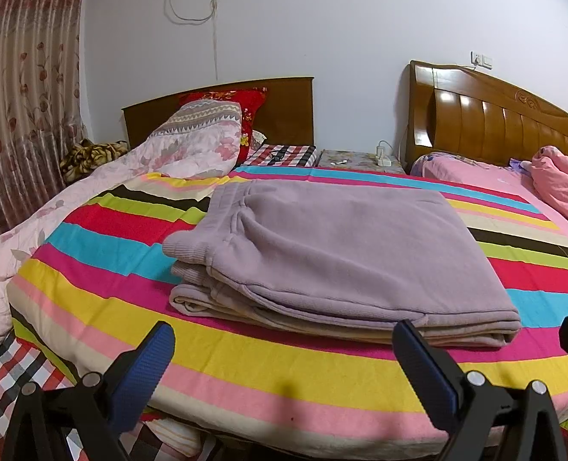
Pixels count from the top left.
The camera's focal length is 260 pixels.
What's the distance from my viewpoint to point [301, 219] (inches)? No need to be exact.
10 in
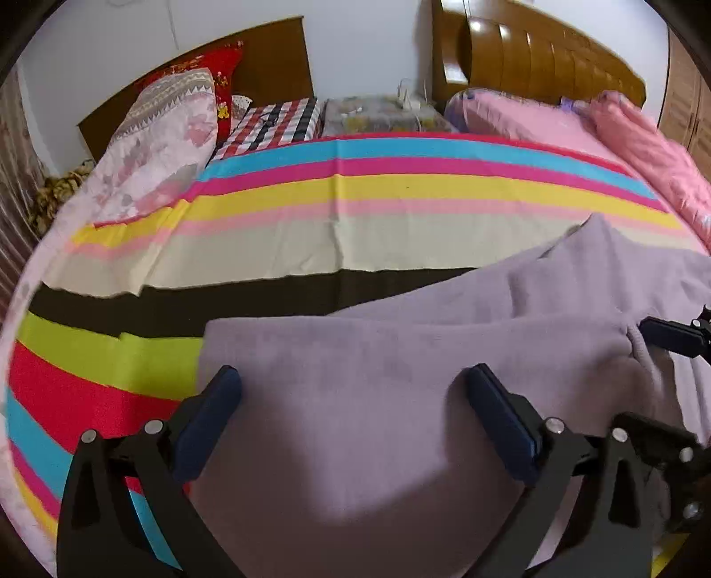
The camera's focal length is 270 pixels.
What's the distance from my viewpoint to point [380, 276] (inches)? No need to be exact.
7 in
